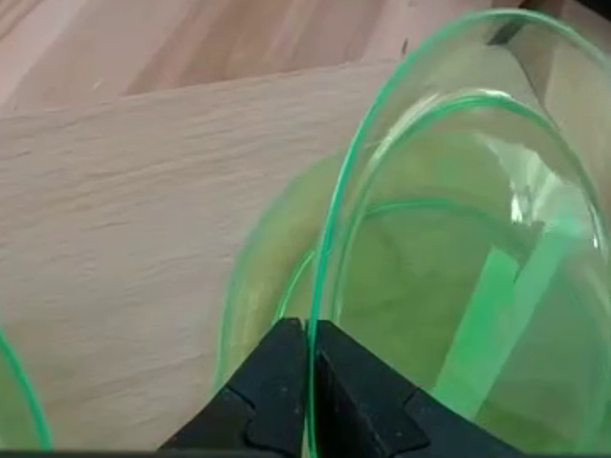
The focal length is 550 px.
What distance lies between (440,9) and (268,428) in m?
0.293

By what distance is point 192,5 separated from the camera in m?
0.252

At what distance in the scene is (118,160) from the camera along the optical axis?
6.64 inches

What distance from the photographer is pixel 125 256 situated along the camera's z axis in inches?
6.17

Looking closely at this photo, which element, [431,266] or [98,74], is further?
[98,74]

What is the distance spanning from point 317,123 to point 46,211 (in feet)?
0.317

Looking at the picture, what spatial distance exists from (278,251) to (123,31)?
0.431 ft

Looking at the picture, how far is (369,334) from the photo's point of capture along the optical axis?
0.572 feet

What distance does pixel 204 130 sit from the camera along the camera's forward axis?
0.183 metres

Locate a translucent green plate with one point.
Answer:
(510, 263)

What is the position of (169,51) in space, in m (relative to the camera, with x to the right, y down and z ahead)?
(-0.060, -0.078, 0.239)

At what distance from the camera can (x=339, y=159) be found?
198mm

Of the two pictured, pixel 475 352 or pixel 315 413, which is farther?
pixel 475 352

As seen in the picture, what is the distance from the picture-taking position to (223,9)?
0.843ft

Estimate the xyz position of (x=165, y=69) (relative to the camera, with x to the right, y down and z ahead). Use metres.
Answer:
(-0.061, -0.069, 0.235)

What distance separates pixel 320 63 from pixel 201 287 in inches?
5.79

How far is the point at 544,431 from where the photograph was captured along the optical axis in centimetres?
18.7

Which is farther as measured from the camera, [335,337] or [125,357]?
[125,357]
